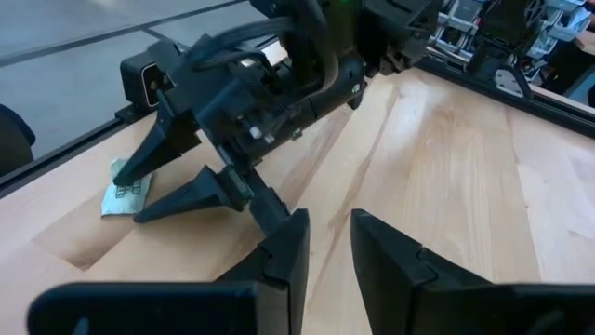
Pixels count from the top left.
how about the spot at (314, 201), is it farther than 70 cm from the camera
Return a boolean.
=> false
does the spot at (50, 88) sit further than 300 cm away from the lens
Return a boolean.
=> false
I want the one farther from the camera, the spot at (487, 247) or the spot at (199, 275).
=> The spot at (487, 247), it's more distant.
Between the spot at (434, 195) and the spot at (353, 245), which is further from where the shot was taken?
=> I'd go with the spot at (434, 195).
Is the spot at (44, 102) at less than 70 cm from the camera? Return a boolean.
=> false
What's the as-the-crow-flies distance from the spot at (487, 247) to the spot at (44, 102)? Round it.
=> The distance is about 180 cm.
